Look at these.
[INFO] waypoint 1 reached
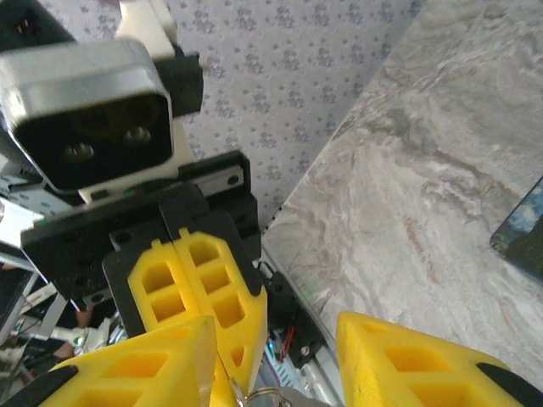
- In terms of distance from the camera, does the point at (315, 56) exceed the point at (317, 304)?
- yes
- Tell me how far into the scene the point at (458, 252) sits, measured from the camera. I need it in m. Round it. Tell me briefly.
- Around 0.43 m.
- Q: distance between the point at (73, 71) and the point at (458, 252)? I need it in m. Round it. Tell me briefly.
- It comes to 0.46 m.
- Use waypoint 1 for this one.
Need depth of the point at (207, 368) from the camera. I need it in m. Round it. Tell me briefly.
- It's roughly 0.08 m from the lens.
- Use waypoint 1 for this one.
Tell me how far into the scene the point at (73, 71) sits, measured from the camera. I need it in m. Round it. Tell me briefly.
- The camera is 0.09 m from the point at (73, 71).
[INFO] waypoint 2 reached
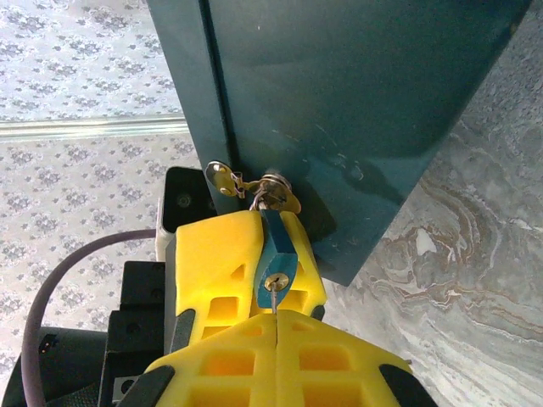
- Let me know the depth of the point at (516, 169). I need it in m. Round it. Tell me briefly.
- I'd say 0.14 m.
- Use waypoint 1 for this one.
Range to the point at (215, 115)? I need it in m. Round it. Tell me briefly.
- 0.72 m.
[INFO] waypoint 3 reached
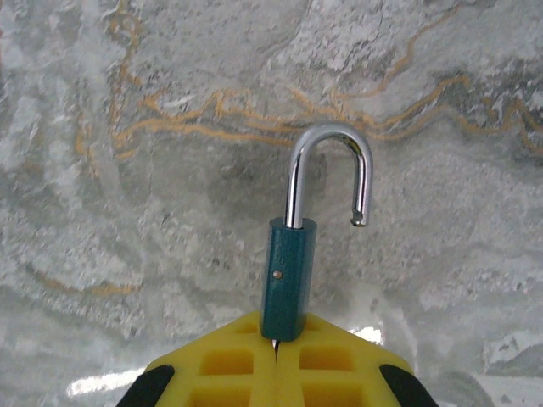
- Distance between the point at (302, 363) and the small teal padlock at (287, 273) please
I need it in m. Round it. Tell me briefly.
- The distance is about 0.02 m.
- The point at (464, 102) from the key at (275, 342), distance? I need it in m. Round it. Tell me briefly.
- They're about 0.09 m apart.
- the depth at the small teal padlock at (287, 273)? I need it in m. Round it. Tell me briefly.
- Estimated at 0.07 m.
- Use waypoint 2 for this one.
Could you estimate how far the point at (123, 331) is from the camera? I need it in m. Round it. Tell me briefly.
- The point at (123, 331) sits about 0.15 m away.
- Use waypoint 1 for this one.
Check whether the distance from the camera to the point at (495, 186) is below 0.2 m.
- no
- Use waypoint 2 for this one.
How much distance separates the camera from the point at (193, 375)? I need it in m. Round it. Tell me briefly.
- Its depth is about 0.06 m.
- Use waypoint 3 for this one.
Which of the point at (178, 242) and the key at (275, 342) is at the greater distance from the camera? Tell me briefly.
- The point at (178, 242) is the more distant one.
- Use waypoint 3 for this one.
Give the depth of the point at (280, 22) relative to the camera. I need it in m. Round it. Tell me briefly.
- The point at (280, 22) sits about 0.10 m away.
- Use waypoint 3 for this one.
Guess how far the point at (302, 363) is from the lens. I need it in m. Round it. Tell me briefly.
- Depth: 0.07 m.
